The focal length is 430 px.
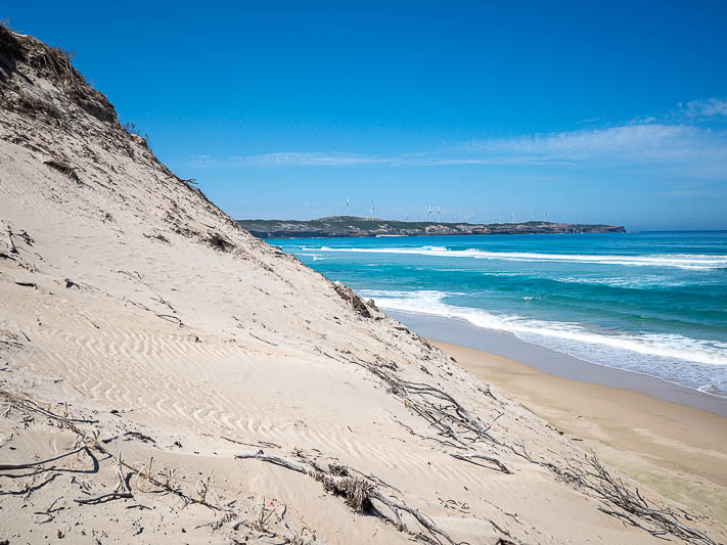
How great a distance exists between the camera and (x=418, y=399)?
6.19 m

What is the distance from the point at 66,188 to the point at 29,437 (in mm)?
9267

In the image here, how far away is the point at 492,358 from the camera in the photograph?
42.1 feet

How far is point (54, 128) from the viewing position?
1130cm

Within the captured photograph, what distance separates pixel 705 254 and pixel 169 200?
60478mm

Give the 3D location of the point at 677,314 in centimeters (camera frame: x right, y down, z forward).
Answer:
(1318, 177, 1837)

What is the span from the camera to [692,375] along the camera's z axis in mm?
11327

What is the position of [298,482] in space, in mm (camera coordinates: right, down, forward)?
(-438, 1394, 2835)

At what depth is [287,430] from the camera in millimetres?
3948

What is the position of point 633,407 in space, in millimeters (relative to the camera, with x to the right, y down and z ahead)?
(5820, 2917, 9405)

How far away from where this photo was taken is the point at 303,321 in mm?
8440

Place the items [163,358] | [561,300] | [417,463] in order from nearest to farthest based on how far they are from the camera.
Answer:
[417,463], [163,358], [561,300]

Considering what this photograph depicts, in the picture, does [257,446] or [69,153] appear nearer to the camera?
[257,446]

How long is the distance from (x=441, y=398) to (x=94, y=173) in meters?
10.4

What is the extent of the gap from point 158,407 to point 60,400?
0.81 meters

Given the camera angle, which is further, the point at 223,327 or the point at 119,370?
the point at 223,327

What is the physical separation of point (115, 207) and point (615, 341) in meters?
15.7

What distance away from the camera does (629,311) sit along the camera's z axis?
755 inches

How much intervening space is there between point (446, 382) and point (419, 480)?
429cm

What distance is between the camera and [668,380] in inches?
435

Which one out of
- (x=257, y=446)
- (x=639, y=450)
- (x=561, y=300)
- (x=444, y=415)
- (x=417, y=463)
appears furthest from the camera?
(x=561, y=300)

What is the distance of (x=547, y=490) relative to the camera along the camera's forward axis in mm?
4172
